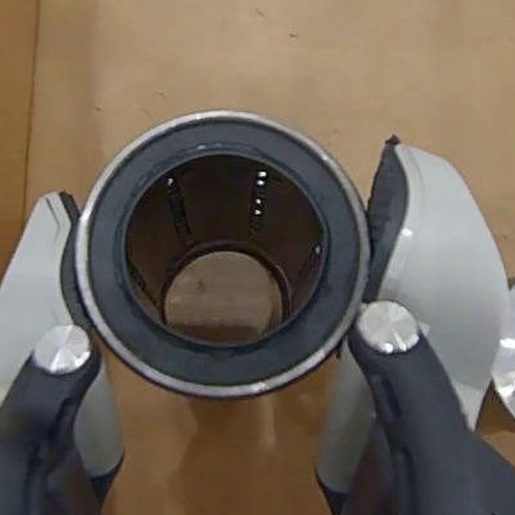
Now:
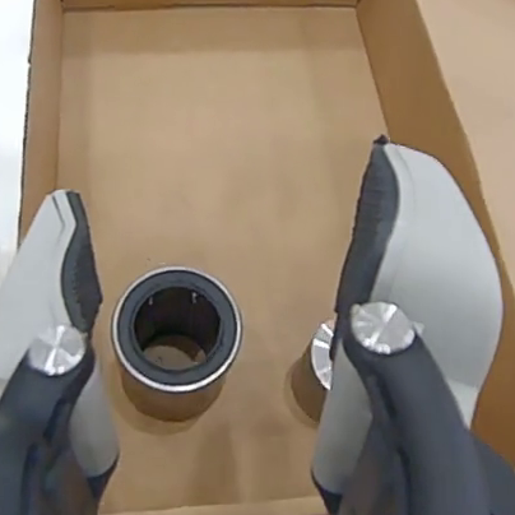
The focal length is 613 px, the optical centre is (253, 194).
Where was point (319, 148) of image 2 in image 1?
out of view
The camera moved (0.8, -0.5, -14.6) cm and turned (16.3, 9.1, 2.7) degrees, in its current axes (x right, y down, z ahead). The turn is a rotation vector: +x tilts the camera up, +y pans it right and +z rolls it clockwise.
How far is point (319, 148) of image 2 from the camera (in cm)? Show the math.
Same point in image 1: out of view, so can't triangulate
Estimated depth: about 37.4 cm
